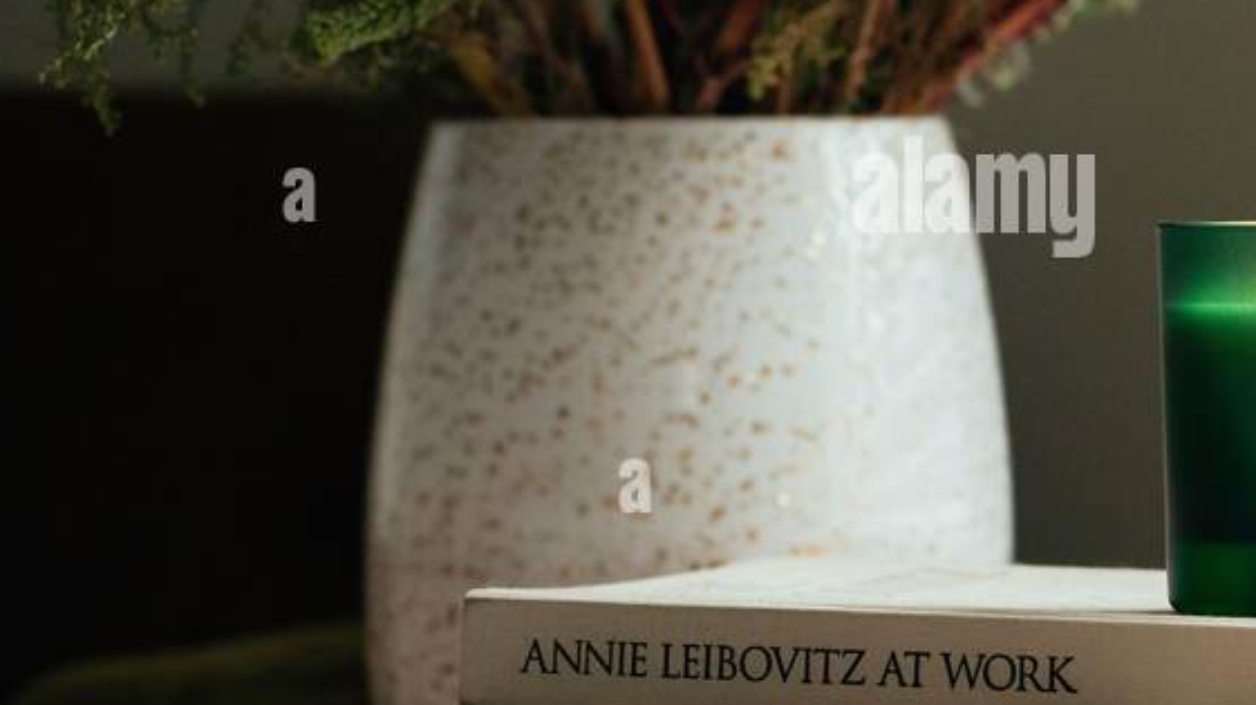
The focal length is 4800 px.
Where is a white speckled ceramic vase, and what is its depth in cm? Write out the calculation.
Pixel: (666, 368)
Endpoints: (375, 450), (981, 287)
Size in the image = sqrt((981 - 375)^2 + (450 - 287)^2) = 628 px
Real size: about 17.2 cm
Depth = focal length * real size / size in the image = 4800 * 17.2 / 628 = 131.5 cm
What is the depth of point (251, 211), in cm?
174.9
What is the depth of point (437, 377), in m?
1.335
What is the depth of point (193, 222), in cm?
173.5
